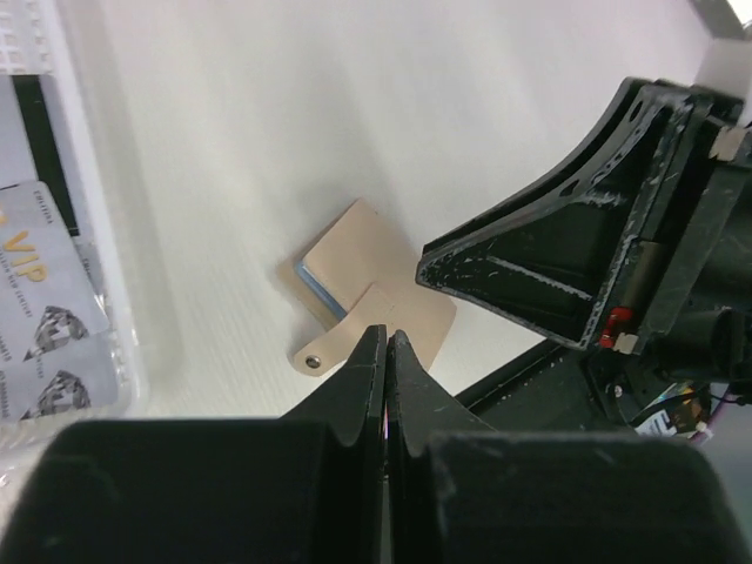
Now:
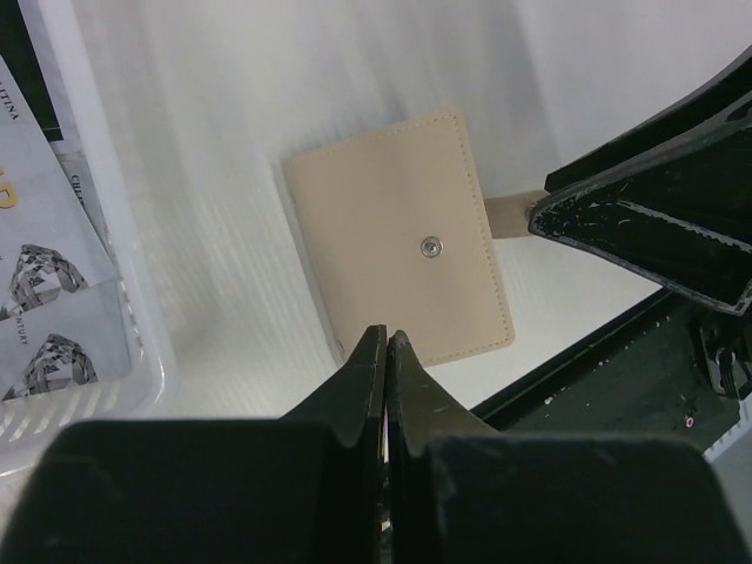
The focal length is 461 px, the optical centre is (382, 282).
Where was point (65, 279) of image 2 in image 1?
[73, 330]
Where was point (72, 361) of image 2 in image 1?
[73, 391]
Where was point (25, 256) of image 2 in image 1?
[47, 314]
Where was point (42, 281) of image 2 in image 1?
[58, 331]
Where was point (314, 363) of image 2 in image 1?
[258, 395]
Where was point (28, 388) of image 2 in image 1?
[40, 411]
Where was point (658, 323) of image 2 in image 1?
[553, 364]
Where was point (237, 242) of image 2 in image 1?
[200, 303]
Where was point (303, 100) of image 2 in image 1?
[250, 203]
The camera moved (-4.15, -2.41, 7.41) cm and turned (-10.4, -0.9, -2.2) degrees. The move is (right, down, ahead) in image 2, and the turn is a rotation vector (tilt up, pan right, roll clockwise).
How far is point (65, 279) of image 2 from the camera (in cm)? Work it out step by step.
Same point in image 1: (73, 330)
Lens distortion: small
Corrected for the turn = (73, 330) rotated by (10.4, 0.9, 2.2) degrees = (83, 234)
Parallax in y = 234 - 279 = -45 px
Pixels from centre = 234 - 282 = -48 px
Depth = (focal length × move down - pixels from centre × move ahead) / parallax = (461 × (-2.41) - (-48) × 7.41) / (-45) = (-1111.01 - (-355.68)) / (-45) = -755.33 / (-45) = 16.8 cm
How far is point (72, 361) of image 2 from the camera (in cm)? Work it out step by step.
Same point in image 1: (73, 391)
Lens distortion: small
Corrected for the turn = (73, 391) rotated by (10.4, 0.9, 2.2) degrees = (88, 293)
Parallax in y = 293 - 361 = -68 px
Pixels from centre = 293 - 282 = 11 px
Depth = (focal length × move down - pixels from centre × move ahead) / parallax = (461 × (-2.41) - 11 × 7.41) / (-68) = (-1111.01 - 81.51) / (-68) = -1192.52 / (-68) = 17.5 cm
